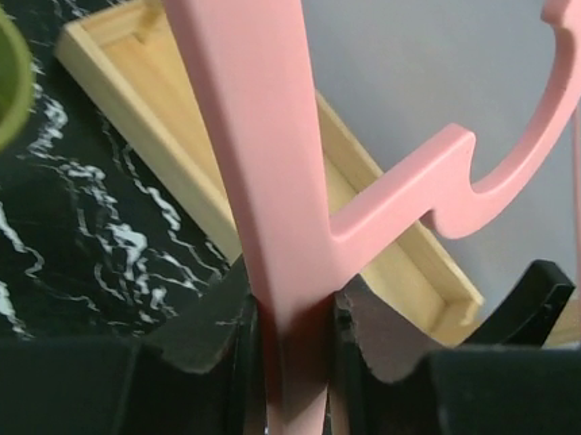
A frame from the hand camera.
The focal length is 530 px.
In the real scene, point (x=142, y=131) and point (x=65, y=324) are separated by 20.4 cm, point to point.
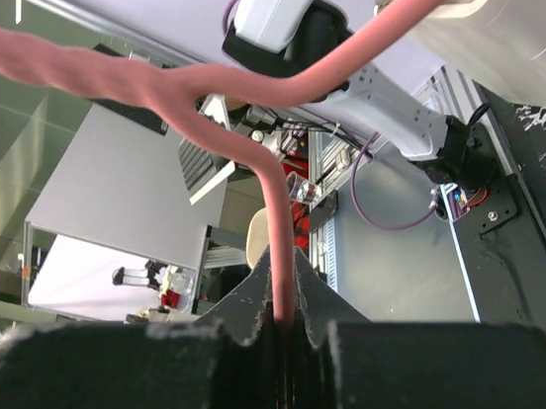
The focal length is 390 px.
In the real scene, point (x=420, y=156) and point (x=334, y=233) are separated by 48.2 cm, point to point.
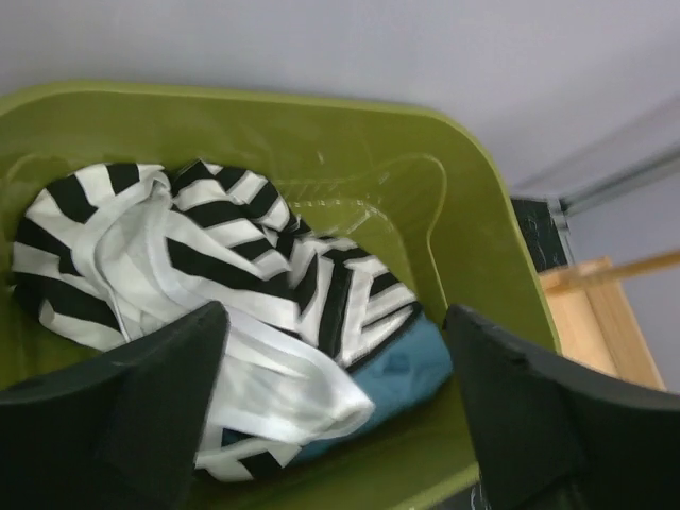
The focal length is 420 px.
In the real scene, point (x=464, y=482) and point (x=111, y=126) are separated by 31.7 cm, point to point.
